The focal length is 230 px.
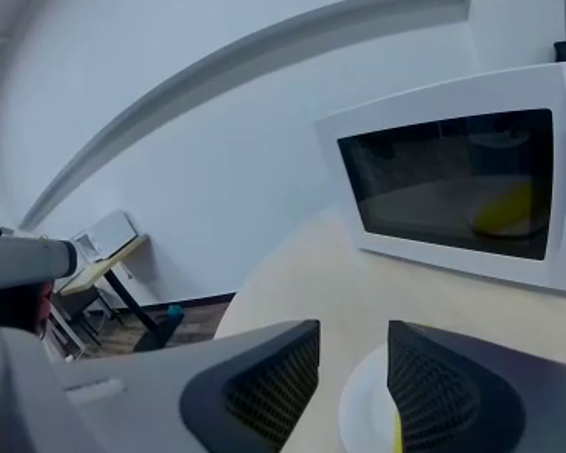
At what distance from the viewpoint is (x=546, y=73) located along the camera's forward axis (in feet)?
0.266

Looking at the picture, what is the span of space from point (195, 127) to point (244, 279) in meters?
1.081

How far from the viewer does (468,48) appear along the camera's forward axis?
0.721 metres

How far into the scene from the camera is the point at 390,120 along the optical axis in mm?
235

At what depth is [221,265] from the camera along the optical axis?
1.775m

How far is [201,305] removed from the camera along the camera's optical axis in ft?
6.753

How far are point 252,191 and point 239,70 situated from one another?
68.2cm

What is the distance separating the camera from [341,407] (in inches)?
7.87

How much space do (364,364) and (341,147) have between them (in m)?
0.290

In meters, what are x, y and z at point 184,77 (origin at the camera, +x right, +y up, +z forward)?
(-0.580, 0.780, 1.162)

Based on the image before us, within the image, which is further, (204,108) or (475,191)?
(204,108)

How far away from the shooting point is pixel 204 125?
1.324 metres

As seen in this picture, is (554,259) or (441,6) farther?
(441,6)

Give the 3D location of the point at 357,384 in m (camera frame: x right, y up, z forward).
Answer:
(0.067, -0.168, 0.212)

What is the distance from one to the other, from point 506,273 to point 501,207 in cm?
9.1

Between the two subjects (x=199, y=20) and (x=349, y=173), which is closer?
(x=349, y=173)

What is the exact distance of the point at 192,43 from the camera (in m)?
0.989

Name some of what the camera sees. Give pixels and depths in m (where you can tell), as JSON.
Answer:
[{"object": "corn cob", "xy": [398, 441]}, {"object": "plate", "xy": [366, 416], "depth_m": 0.180}]
